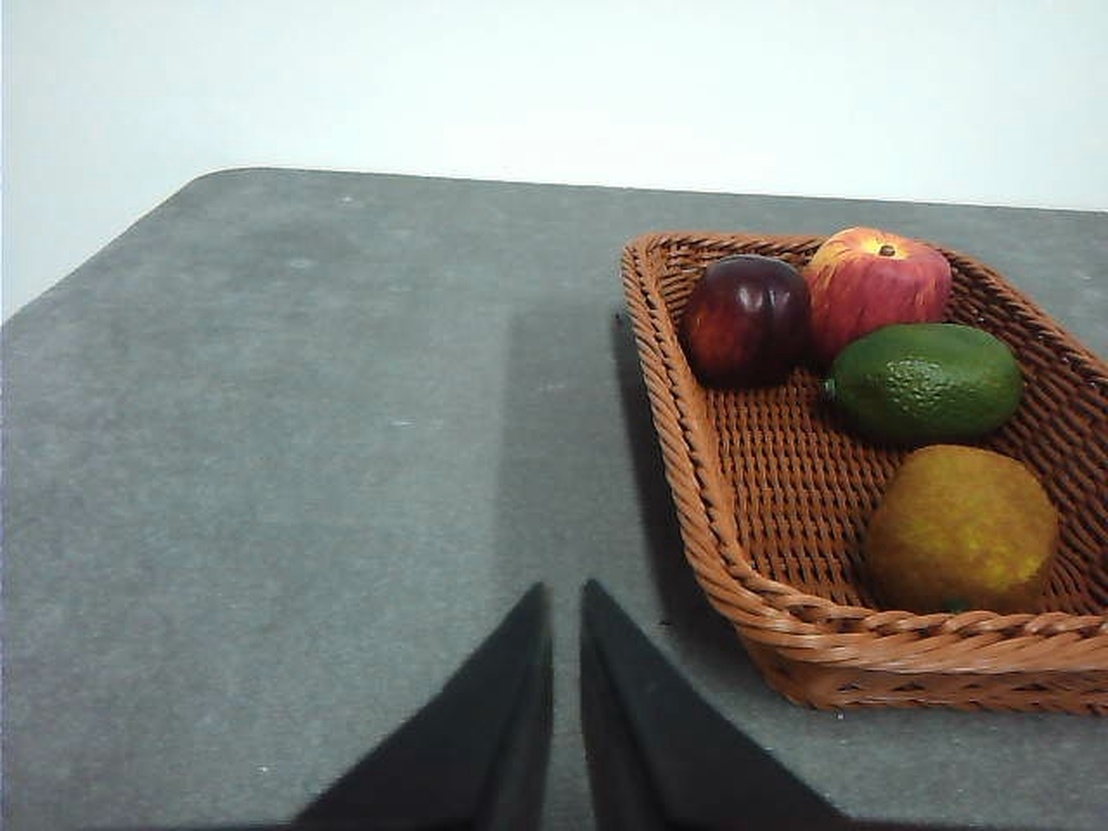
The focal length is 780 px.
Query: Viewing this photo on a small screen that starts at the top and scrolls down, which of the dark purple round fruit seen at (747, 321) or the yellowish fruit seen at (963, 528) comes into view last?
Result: the yellowish fruit
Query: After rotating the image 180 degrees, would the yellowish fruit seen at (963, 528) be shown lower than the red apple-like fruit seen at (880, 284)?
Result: no
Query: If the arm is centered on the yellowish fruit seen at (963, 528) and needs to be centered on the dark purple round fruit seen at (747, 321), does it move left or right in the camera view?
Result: left
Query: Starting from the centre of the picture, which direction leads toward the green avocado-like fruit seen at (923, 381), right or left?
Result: right
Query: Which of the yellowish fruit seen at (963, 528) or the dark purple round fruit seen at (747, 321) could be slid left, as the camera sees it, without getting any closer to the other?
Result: the dark purple round fruit
